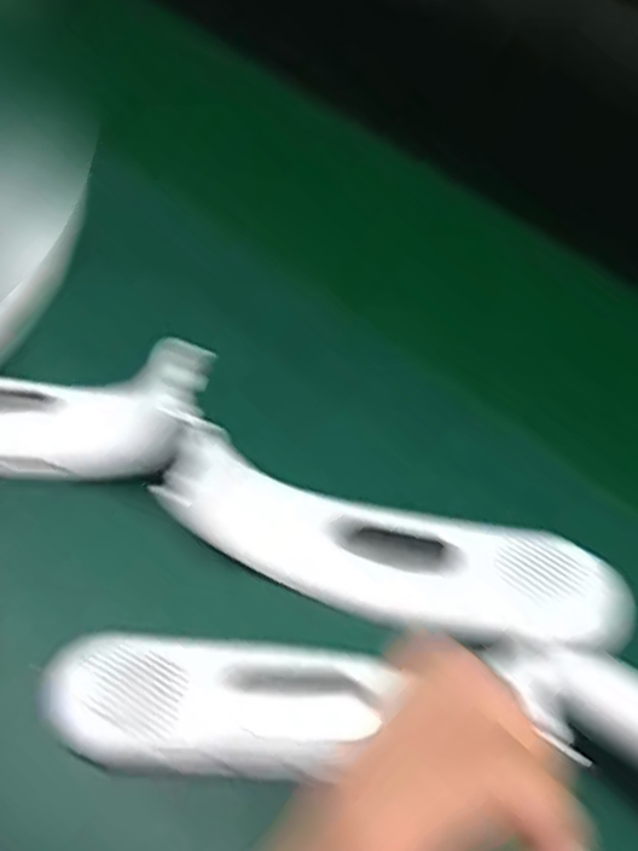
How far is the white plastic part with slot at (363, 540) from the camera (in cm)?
39.2
